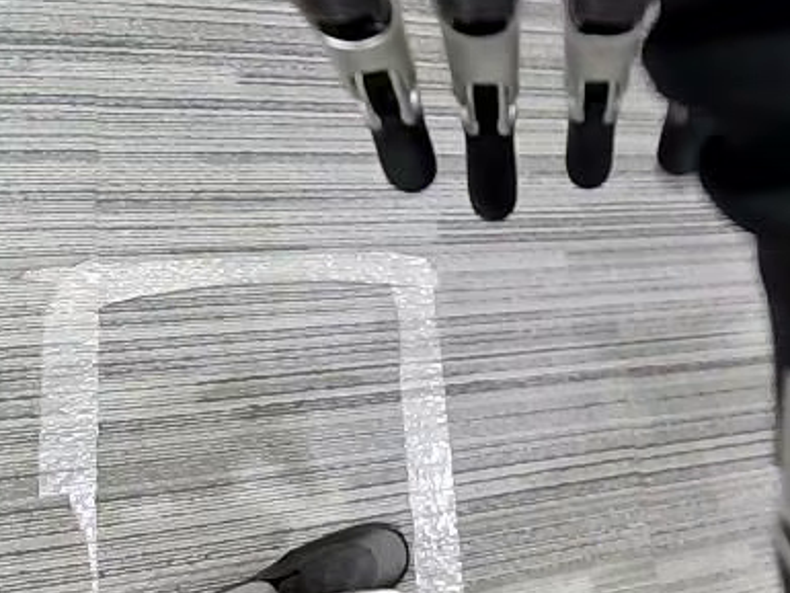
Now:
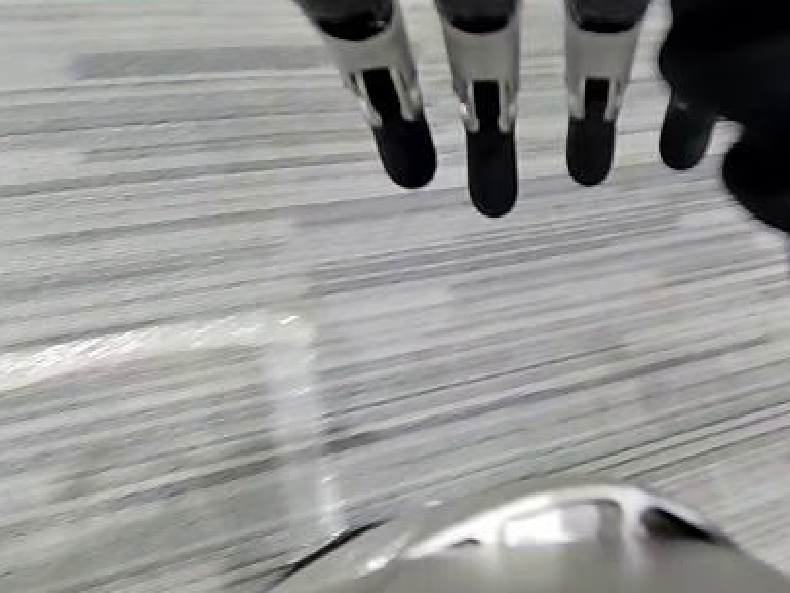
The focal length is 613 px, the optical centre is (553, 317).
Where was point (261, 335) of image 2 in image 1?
[394, 274]
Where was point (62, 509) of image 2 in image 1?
[205, 410]
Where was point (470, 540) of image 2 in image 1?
moved
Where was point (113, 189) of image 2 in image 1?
[266, 114]
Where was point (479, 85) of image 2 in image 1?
on the gripper
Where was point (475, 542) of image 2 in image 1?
moved
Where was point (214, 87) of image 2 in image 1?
hidden
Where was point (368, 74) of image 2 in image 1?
on the gripper
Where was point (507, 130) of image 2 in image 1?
on the gripper
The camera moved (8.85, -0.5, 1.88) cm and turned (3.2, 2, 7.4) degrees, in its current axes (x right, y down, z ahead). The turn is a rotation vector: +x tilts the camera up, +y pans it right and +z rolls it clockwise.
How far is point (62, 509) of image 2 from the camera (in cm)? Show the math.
Same point in image 1: (205, 410)
Lens distortion: small
Without the rotation = (205, 410) rotated by (-3.2, -2, -7.4) degrees = (189, 495)
Disparity in x = 189 - 62 = 127 px
Pixels from centre = 189 - 553 = -364 px
Depth = (focal length * move right - pixels from centre * move ahead) / disparity = (613 * 8.85 - (-364) * 1.88) / 127 = (5425.05 - (-684.32)) / 127 = 6109.37 / 127 = 48.1 cm
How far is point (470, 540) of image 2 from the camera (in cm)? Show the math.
Same point in image 1: it moved, so can't triangulate
Estimated depth: about 13.4 cm
